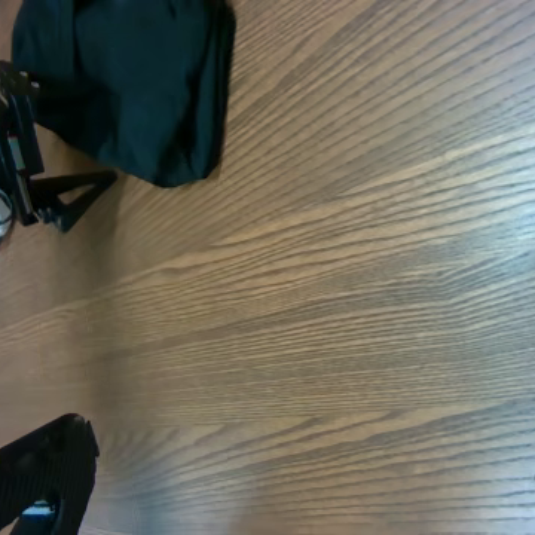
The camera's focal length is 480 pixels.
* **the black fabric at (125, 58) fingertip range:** 42.7cm
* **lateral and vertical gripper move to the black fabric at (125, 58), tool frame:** left 17.2cm and up 6.2cm
